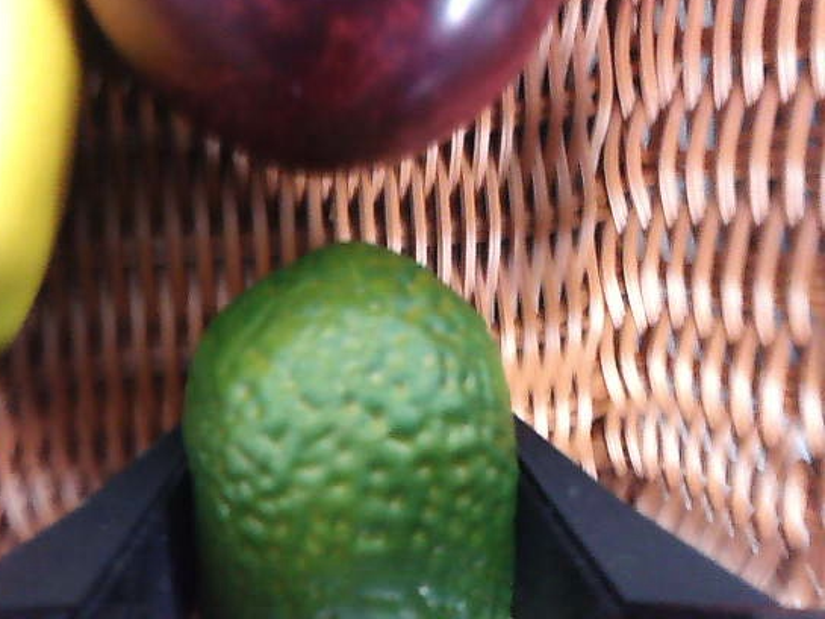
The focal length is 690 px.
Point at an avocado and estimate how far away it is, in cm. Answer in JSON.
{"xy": [347, 424], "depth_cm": 8.1}
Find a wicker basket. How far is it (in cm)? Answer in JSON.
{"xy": [644, 195], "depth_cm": 13.9}
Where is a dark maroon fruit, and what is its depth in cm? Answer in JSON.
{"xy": [327, 14], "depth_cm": 8.0}
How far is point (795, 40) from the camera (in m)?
0.118
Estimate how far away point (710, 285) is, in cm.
13.4
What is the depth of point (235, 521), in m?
0.082
